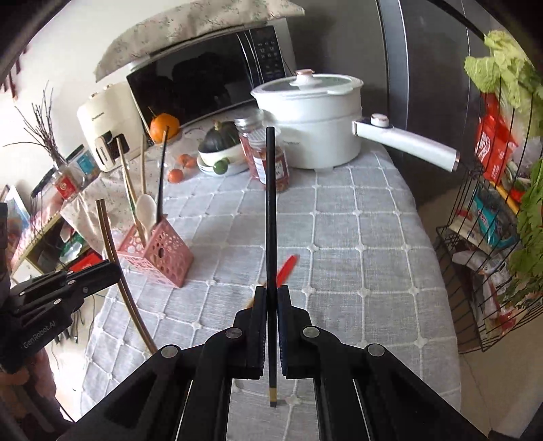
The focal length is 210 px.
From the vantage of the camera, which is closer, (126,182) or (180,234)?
(126,182)

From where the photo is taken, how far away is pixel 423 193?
616 mm

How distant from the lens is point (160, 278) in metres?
0.289

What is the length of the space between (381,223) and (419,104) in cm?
37.1

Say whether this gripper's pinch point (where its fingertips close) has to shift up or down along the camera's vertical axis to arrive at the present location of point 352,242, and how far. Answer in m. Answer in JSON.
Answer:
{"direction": "up", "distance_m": 0.031}

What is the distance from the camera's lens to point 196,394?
4.6cm

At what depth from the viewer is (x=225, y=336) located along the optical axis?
2.98 inches

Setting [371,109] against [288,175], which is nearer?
[288,175]

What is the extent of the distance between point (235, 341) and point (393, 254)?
10.44 inches

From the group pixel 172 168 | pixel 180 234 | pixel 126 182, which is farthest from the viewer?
pixel 172 168

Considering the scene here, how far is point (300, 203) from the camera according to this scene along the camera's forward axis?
1.204 ft

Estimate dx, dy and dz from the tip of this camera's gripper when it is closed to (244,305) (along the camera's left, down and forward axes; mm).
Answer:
(39, 52, 138)

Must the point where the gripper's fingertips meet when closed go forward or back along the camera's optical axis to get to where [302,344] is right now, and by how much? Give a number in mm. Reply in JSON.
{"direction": "back", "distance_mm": 54}

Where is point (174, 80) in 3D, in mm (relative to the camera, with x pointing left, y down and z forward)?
(273, -437, 406)

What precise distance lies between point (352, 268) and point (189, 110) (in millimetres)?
588

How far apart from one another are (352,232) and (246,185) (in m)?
0.245

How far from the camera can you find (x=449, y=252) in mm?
336

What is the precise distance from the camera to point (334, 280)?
0.262 m

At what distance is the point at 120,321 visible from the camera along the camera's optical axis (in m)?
0.279

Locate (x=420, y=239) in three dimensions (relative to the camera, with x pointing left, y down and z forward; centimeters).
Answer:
(-22.6, 0.1, 26.2)

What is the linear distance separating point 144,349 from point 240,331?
275mm

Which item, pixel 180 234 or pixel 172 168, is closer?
pixel 180 234

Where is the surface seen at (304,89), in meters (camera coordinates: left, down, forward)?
(-0.052, -0.252, 0.284)

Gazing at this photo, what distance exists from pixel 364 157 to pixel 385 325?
0.364 metres

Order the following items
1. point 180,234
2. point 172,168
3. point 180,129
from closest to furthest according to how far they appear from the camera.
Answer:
point 180,234, point 180,129, point 172,168

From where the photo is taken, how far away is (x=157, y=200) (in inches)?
9.60

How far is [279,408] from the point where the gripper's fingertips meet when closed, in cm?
15.3
